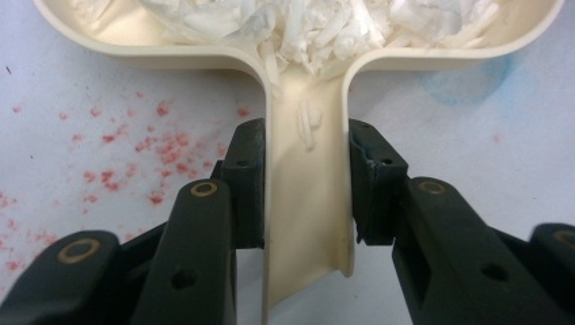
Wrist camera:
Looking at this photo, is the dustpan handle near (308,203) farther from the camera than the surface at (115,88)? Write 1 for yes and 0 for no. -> 0
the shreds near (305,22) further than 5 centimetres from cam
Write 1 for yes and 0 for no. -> 1
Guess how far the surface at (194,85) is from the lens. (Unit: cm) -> 12 centimetres.
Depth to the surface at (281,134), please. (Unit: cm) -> 10 centimetres.
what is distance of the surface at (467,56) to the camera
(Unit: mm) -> 89 millimetres.
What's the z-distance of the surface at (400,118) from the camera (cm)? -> 13 centimetres.
